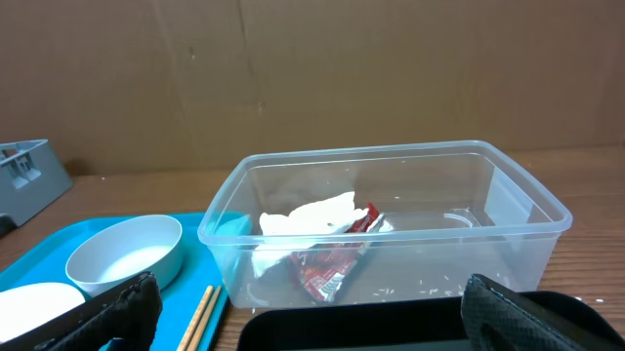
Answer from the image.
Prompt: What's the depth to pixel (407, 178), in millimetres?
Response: About 421mm.

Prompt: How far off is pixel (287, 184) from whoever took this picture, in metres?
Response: About 0.436m.

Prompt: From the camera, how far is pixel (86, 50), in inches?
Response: About 22.7in.

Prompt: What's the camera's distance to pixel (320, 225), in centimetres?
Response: About 39.5cm.

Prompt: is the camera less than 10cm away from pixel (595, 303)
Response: No.

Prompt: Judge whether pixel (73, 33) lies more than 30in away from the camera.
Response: No.

